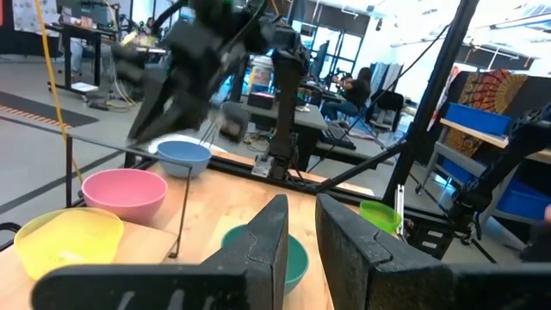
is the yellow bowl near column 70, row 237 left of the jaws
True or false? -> true
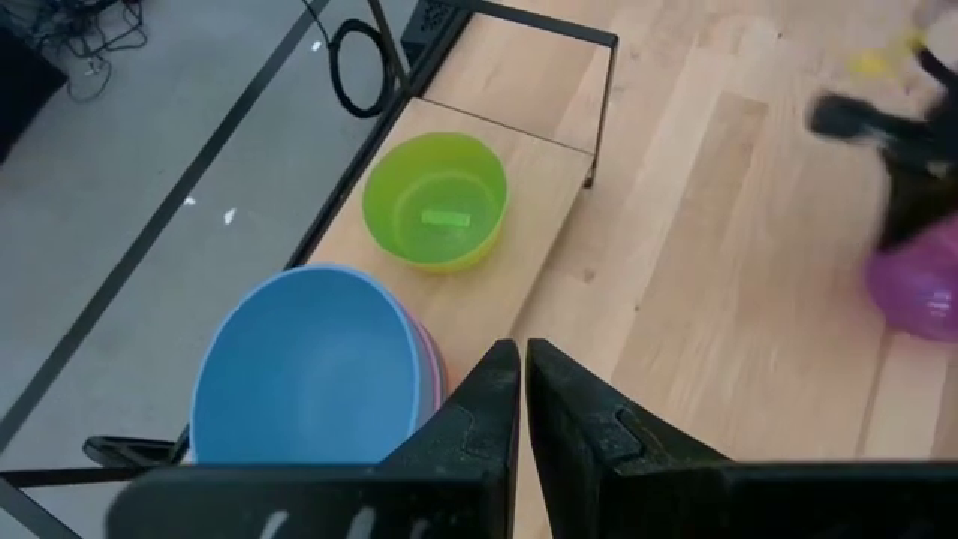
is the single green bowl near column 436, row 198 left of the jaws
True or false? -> true
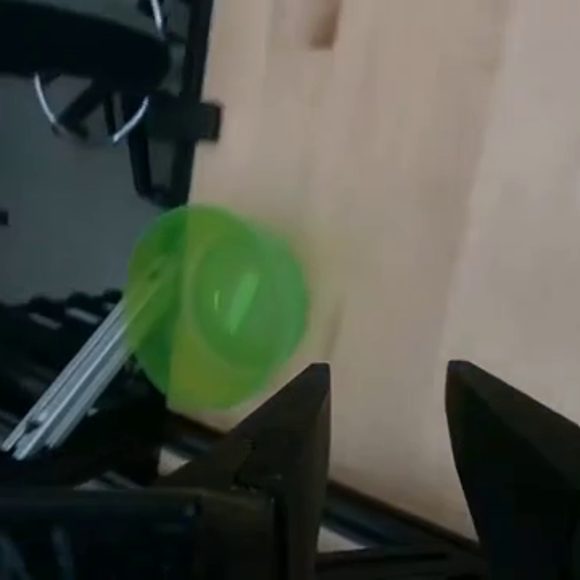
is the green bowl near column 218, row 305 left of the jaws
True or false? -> true
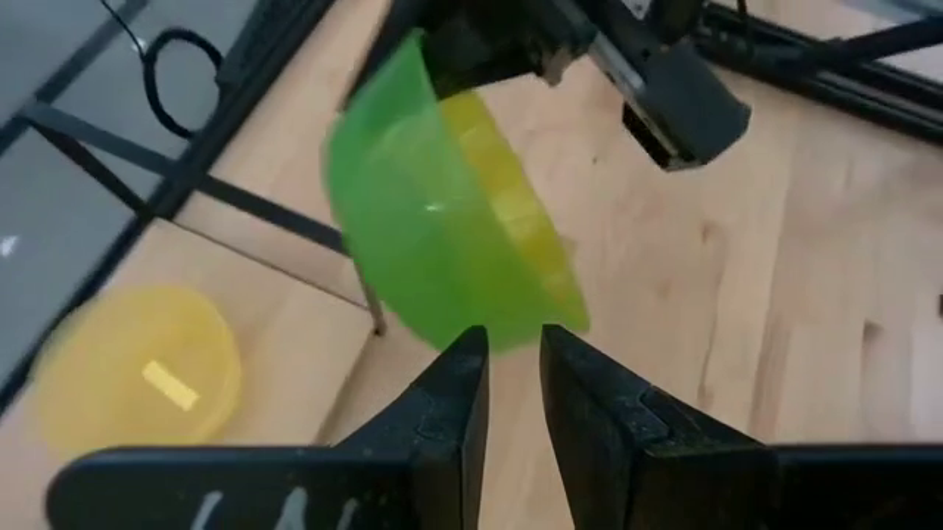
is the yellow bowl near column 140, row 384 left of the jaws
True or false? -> true
